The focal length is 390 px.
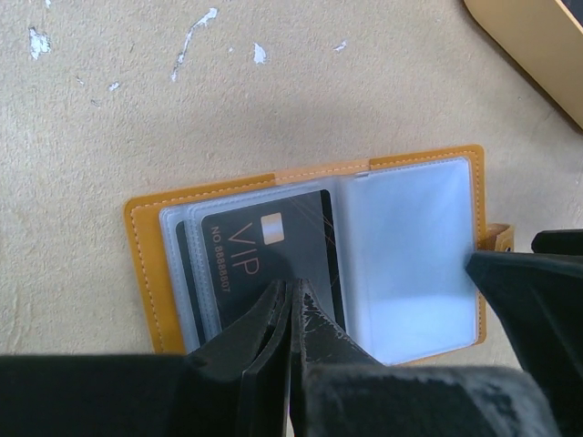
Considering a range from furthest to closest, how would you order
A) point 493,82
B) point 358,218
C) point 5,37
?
point 493,82
point 358,218
point 5,37

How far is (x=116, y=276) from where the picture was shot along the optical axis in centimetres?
14.1

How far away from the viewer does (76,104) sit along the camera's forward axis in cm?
13.0

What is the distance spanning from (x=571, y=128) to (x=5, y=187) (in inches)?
11.39

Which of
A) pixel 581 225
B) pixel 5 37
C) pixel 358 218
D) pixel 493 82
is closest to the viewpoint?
pixel 5 37

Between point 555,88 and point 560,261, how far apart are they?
0.126m

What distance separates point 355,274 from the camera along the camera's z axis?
0.166 meters

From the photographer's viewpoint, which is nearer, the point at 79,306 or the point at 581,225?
the point at 79,306

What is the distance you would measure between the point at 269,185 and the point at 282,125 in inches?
0.99

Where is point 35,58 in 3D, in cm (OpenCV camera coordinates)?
(-7.8, -4.9, 12.3)

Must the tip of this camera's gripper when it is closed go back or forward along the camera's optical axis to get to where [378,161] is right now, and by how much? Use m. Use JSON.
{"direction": "forward", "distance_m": 0.030}

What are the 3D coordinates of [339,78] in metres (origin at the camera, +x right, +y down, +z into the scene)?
(0.020, -0.059, 0.165)

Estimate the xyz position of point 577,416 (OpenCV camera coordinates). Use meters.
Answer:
(0.097, 0.067, 0.125)

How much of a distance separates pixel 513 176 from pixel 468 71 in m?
0.068

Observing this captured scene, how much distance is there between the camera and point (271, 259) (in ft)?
0.492

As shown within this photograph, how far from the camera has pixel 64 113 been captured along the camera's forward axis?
0.422 feet

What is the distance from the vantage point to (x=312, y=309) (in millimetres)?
107

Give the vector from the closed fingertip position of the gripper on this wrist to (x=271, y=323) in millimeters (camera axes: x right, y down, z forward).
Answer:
(-5, -1, -52)

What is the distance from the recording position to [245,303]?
148mm

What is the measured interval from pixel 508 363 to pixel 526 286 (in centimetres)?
13.0

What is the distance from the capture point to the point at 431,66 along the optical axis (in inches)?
7.24

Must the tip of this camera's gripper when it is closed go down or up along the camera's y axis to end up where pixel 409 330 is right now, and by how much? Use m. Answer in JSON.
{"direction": "down", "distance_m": 0.025}

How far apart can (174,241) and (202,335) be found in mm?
37

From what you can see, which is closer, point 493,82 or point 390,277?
point 390,277

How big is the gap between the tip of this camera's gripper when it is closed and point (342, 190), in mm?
45

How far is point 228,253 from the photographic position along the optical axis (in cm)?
14.3

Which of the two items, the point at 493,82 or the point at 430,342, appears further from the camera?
the point at 493,82
